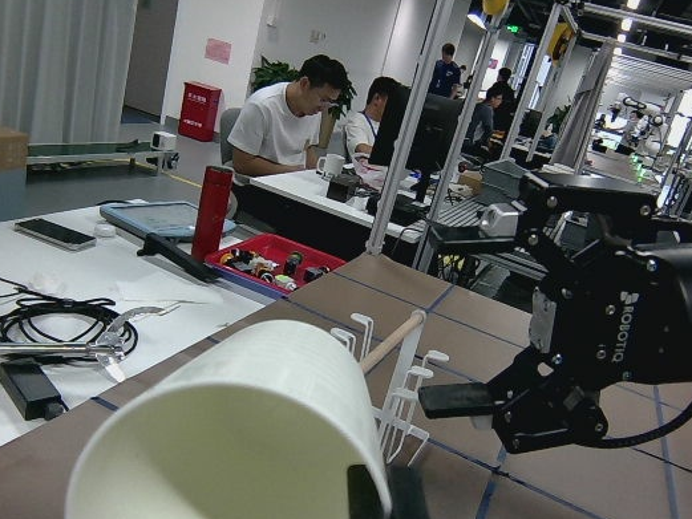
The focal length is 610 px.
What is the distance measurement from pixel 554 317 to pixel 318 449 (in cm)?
16.2

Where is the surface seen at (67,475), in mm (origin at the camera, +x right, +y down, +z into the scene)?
(-284, 220, 616)

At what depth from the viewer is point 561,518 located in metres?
0.758

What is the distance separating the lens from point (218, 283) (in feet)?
4.393

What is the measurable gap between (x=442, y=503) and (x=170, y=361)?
1.359 feet

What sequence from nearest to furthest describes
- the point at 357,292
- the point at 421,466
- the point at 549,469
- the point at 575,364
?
the point at 575,364 < the point at 421,466 < the point at 549,469 < the point at 357,292

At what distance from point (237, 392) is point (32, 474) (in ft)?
1.719

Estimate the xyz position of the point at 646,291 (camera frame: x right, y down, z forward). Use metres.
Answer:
(0.149, 0.016, 0.304)

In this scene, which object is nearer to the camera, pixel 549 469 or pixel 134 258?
pixel 549 469

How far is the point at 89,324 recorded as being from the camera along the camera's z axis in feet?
3.413

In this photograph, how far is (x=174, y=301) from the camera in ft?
3.974

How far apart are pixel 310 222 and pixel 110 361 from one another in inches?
51.66

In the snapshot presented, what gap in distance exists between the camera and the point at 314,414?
140 mm

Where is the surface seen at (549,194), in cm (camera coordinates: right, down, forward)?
(9.3, -3.0, 28.4)

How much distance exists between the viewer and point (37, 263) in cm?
121.5

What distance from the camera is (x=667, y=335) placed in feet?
1.003

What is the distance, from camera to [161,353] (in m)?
1.022

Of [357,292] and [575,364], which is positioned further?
[357,292]

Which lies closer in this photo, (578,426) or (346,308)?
(578,426)

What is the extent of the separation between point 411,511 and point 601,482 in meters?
0.843

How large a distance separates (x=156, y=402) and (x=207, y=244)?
1.274 meters

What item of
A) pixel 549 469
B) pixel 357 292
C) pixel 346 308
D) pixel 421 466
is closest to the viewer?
pixel 421 466

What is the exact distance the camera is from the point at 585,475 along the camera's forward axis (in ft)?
2.832
